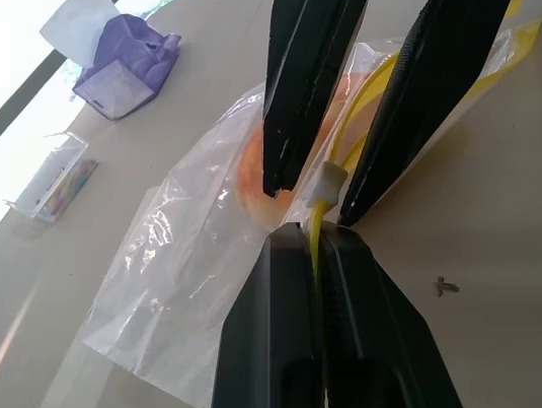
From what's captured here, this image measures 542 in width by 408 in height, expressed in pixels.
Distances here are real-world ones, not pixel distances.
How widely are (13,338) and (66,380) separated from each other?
12.4cm

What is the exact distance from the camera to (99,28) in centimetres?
47.3

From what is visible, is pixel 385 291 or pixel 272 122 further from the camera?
pixel 272 122

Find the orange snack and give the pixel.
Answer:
(254, 159)

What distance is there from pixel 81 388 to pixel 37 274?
19.1cm

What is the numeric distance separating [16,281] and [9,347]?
9.5cm

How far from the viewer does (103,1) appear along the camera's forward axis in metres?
0.48

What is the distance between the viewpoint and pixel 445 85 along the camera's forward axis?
0.09 m

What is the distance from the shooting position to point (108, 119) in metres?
0.52

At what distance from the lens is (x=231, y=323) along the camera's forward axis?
0.224ft

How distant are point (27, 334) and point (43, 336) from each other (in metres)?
0.03

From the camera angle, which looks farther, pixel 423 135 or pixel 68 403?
pixel 68 403

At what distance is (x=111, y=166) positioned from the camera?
0.42 meters

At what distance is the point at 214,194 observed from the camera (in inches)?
9.00

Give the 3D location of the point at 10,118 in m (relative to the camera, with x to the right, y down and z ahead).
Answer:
(-0.493, -0.162, 0.747)

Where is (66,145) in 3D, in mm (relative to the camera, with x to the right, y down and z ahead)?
(-248, -70, 480)

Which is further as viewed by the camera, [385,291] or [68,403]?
[68,403]

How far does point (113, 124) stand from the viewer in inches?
20.10
